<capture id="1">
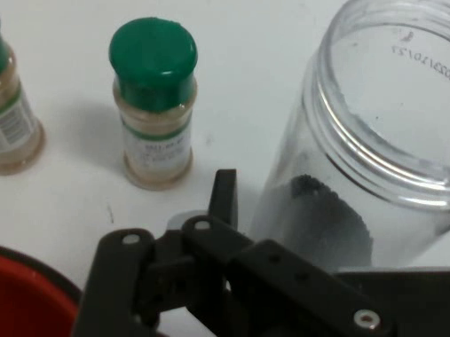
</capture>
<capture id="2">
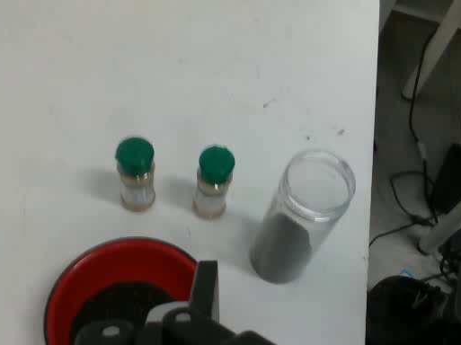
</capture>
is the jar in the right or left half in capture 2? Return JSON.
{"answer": "right"}
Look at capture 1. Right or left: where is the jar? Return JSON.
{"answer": "left"}
